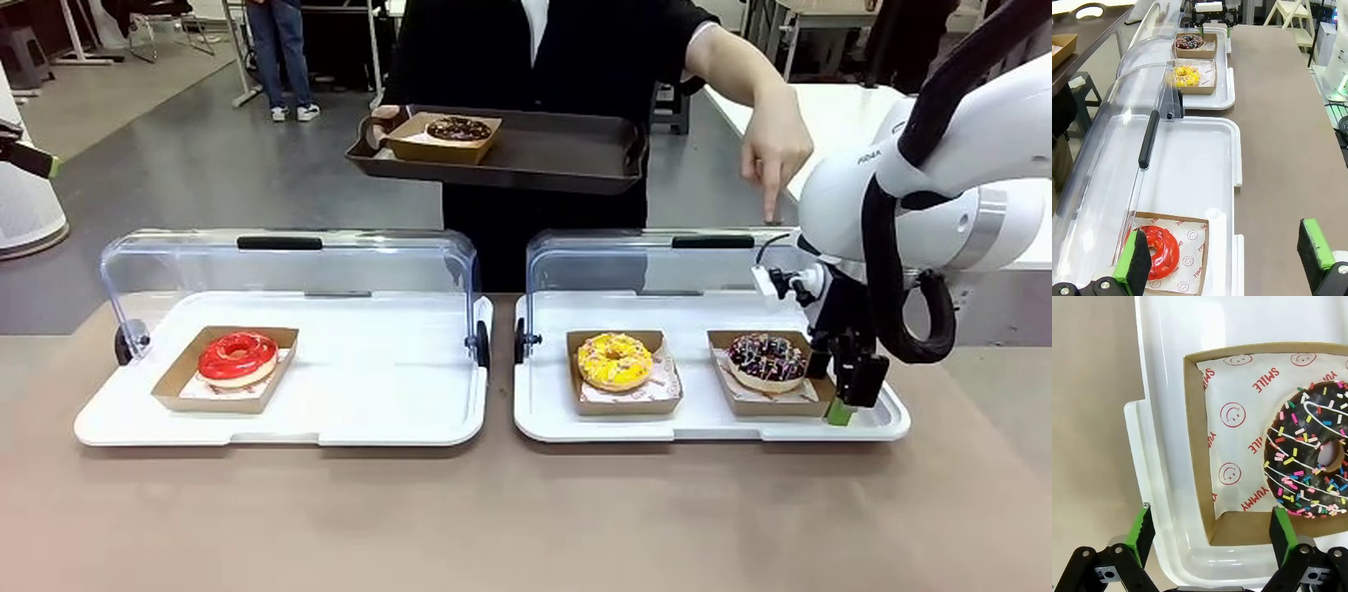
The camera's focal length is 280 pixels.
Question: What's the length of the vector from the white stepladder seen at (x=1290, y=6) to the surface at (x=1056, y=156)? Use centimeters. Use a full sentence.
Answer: The white stepladder seen at (x=1290, y=6) and the surface at (x=1056, y=156) sit about 181.9 cm from each other.

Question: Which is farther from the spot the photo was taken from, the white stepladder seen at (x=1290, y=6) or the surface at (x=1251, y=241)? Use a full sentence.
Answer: For the white stepladder seen at (x=1290, y=6) versus the surface at (x=1251, y=241), the deeper object is the white stepladder seen at (x=1290, y=6).

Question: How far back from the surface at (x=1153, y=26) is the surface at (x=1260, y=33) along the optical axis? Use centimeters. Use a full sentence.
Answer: The surface at (x=1260, y=33) sits deeper in the scene than the surface at (x=1153, y=26), by 33.5 cm.

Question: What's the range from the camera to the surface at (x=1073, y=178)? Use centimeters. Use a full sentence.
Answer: The surface at (x=1073, y=178) is at a depth of 37.2 cm.

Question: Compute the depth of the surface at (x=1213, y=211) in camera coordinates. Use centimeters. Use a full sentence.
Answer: The z-distance from the camera to the surface at (x=1213, y=211) is 49.0 cm.

